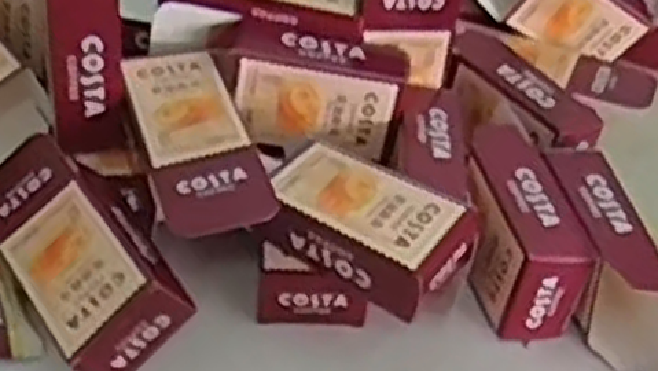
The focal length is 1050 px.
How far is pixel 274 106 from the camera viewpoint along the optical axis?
579 millimetres

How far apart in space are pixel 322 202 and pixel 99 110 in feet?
0.446

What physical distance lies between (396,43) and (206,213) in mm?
167

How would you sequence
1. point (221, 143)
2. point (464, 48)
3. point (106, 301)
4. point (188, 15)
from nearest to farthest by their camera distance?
point (106, 301) < point (221, 143) < point (188, 15) < point (464, 48)

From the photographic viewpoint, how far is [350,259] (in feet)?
1.617

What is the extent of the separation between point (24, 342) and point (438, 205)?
0.689 feet

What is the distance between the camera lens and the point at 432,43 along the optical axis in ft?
1.970

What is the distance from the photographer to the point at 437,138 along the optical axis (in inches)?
22.75

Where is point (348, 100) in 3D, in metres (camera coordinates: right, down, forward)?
(0.010, -0.046, 0.576)

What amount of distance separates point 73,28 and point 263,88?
10.9cm

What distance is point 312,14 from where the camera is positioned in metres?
0.589

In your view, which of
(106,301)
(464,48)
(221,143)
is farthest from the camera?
(464,48)

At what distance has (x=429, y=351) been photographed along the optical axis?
532 mm

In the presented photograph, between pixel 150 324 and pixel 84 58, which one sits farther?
pixel 84 58

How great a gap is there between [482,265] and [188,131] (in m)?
0.168

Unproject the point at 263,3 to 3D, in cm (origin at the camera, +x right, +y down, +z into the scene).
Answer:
(-3.7, -10.2, 58.9)

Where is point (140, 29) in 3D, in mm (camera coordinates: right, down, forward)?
(-110, -91, 610)

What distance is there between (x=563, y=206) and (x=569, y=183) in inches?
0.85

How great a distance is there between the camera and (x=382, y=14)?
1.927 feet

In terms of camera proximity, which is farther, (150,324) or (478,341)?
(478,341)

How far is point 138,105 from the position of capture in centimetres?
54.8

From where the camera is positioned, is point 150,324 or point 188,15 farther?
point 188,15

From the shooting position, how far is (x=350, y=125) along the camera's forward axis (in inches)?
22.95
